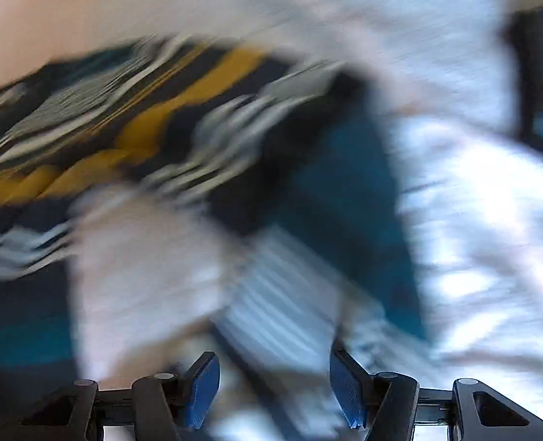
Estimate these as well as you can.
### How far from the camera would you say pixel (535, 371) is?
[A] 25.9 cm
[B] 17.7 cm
[B]

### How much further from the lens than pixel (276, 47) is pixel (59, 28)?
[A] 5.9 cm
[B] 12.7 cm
[B]

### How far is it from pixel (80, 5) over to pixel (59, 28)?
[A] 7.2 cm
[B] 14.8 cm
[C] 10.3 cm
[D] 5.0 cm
[A]

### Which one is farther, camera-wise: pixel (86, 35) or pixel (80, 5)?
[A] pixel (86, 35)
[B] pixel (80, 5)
[B]

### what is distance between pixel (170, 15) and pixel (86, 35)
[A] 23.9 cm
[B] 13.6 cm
[B]

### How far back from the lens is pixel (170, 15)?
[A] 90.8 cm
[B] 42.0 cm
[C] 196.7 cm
[B]

